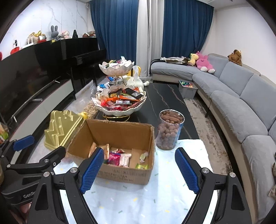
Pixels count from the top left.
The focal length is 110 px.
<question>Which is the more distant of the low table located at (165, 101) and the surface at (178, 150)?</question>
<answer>The low table located at (165, 101) is further away.</answer>
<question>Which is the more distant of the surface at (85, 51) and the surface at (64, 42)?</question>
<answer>The surface at (85, 51) is further away.</answer>
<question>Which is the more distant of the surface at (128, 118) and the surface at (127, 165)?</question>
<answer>The surface at (128, 118) is further away.</answer>
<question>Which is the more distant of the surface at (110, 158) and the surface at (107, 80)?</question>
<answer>The surface at (107, 80) is further away.</answer>
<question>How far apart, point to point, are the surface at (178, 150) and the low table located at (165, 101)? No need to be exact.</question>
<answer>Looks like 0.65m.</answer>
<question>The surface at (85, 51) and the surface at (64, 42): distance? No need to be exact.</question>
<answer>Somewhere around 0.71m.</answer>
